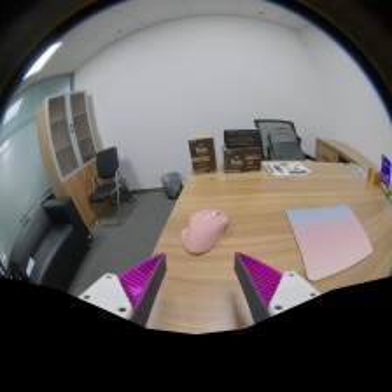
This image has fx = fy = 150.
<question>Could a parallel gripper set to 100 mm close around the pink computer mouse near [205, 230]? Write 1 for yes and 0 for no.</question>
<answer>1</answer>
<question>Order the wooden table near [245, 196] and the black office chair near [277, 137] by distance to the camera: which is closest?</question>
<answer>The wooden table is the nearer one.</answer>
